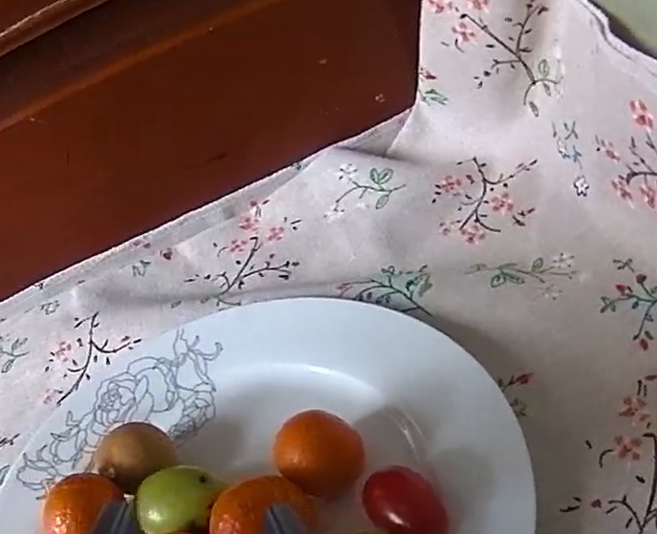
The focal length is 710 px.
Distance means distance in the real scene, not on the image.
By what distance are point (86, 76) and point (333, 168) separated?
12.9cm

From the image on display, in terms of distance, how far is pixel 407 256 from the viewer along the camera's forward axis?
1.041 ft

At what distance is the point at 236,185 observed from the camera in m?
0.37

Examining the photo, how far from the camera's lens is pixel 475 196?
33.0 centimetres

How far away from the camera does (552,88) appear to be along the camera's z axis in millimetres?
300

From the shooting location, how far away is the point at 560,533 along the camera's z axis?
0.20m

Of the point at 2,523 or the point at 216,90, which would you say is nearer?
the point at 2,523

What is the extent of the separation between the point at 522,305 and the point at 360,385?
7.1 centimetres

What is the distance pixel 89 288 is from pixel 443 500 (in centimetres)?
22.3

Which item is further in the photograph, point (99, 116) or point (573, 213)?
point (99, 116)

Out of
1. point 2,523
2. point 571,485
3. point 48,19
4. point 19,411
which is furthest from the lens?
point 19,411

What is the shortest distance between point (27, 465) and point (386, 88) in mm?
250

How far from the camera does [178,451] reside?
0.27 meters

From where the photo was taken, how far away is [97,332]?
0.32 metres

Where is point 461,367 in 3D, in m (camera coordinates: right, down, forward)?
(0.047, 0.034, 0.245)

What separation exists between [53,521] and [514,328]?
0.18 m

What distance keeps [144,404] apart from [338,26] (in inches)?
7.83

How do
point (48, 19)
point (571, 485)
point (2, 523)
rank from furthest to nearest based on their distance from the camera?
point (48, 19), point (2, 523), point (571, 485)

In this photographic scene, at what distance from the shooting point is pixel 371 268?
12.47 inches

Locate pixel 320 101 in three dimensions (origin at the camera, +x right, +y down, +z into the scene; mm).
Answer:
(-2, -84, 355)

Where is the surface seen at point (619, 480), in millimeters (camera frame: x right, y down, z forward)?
(96, 65, 210)

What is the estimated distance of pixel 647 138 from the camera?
230 millimetres

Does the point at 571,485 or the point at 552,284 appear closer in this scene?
the point at 571,485
